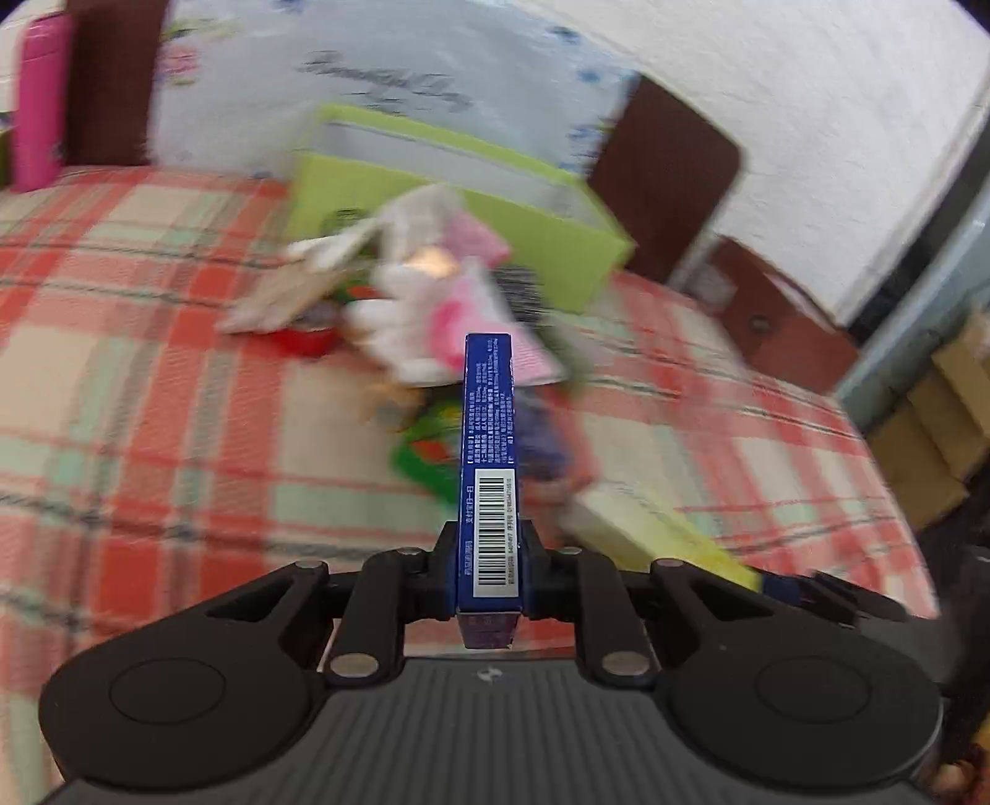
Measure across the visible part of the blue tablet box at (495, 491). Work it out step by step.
True span: about 1.5 cm
Edge pixels: (460, 491), (517, 491)
Apparent span = 517 - 460 = 57 px
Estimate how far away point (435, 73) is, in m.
0.355
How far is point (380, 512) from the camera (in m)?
0.221
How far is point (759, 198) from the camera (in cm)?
54.3
